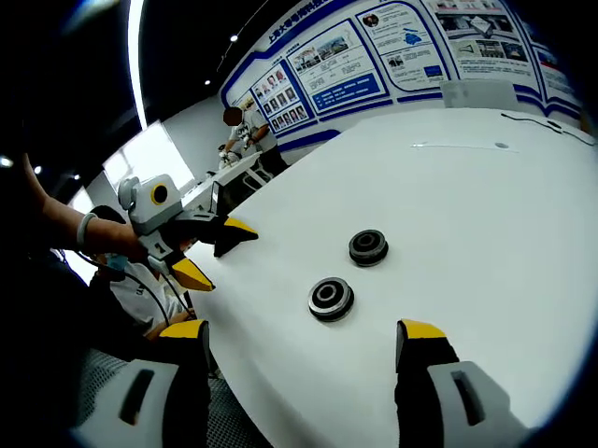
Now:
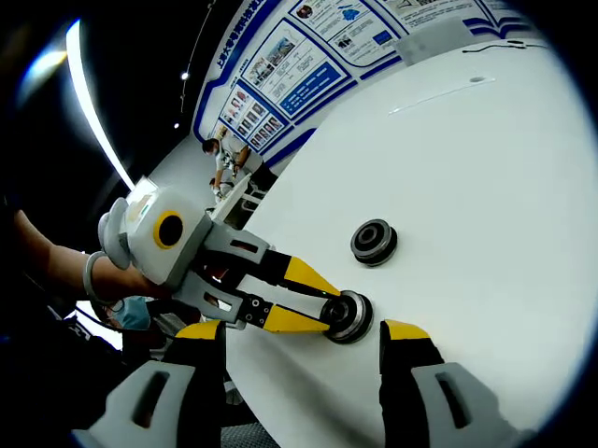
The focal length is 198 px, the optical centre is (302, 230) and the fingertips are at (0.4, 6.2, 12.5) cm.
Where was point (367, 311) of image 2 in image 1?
[350, 299]
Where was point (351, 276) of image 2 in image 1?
[342, 269]
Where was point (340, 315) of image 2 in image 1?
[327, 296]
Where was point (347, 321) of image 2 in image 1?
[332, 302]
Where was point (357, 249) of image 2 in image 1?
[353, 248]
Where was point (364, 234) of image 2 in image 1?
[363, 239]
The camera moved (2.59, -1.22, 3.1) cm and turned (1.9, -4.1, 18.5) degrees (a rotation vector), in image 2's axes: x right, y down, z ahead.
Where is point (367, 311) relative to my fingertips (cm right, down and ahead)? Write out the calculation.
In image 1: (350, 299)
Lens distortion: too large to triangulate
Estimated depth ~ 13.1 cm
Right of the camera ~ 4.7 cm
Down from the camera ~ 5.9 cm
From the fingertips = (right, down, depth) - fingertips = (4.7, 5.9, 13.1) - (0.4, 6.2, 12.5) = (4.3, -0.3, 0.6) cm
If I closed now, would that point be between the fingertips? maybe
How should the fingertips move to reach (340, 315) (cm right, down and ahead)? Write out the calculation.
In image 1: (327, 296)
Lens distortion: too large to triangulate
Estimated depth ~ 13.7 cm
Right of the camera ~ 2.8 cm
Down from the camera ~ 6.4 cm
From the fingertips = (right, down, depth) - fingertips = (2.8, 6.4, 13.7) - (0.4, 6.2, 12.5) = (2.4, 0.2, 1.2) cm
If I closed now, would that point be between the fingertips? maybe
